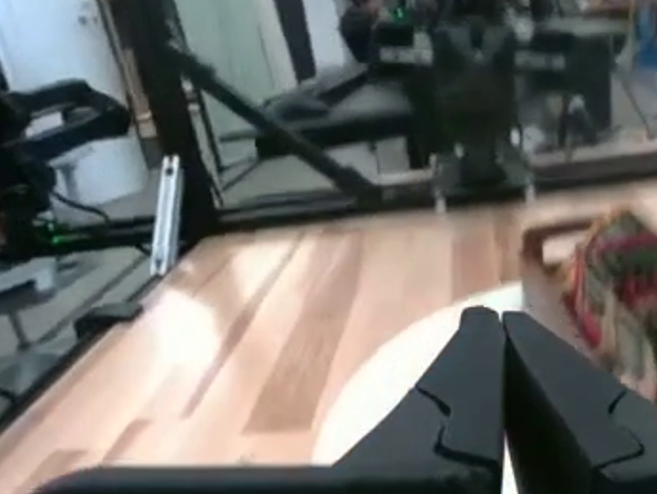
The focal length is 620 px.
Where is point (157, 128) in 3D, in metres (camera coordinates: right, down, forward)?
(-0.196, -0.140, 0.774)

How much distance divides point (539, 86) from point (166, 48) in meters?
0.428

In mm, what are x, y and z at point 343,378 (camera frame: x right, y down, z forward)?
(12, 91, 443)

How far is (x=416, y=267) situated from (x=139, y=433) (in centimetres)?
27.1

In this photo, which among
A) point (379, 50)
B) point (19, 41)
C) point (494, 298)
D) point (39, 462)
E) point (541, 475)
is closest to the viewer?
point (541, 475)

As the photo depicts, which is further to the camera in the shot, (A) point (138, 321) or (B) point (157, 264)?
(B) point (157, 264)

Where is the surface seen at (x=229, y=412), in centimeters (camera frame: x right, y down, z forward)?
(-6.4, 11.1, 44.0)

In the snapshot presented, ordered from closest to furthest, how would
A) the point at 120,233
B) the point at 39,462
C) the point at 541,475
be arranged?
the point at 541,475
the point at 39,462
the point at 120,233

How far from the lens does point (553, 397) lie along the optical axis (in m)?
0.071

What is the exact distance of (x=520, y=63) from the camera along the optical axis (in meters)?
0.553

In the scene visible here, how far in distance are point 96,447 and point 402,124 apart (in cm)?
85.0

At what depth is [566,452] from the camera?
6.5cm

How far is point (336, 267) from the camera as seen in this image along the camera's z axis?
62.8 cm

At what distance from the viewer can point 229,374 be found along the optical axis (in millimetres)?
487

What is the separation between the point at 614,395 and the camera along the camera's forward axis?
0.069 metres

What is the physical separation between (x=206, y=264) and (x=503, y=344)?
0.651 meters

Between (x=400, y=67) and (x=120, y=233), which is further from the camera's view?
(x=120, y=233)

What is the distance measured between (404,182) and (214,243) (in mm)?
245

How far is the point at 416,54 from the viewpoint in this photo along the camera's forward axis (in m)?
0.568

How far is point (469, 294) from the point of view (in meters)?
0.514

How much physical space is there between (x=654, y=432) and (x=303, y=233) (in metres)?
0.691

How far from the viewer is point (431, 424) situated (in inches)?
2.60

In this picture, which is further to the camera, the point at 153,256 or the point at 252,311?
the point at 153,256
